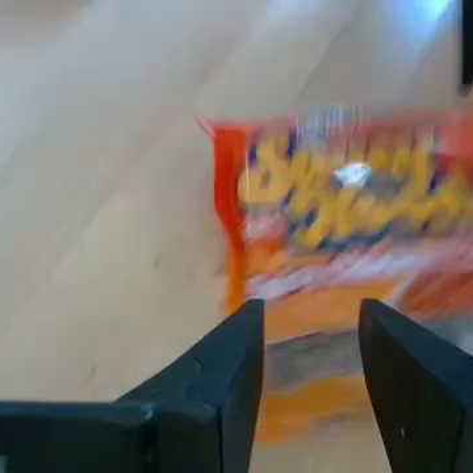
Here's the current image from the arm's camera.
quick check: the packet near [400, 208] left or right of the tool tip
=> Right
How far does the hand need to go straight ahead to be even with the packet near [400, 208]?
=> 5.0 centimeters
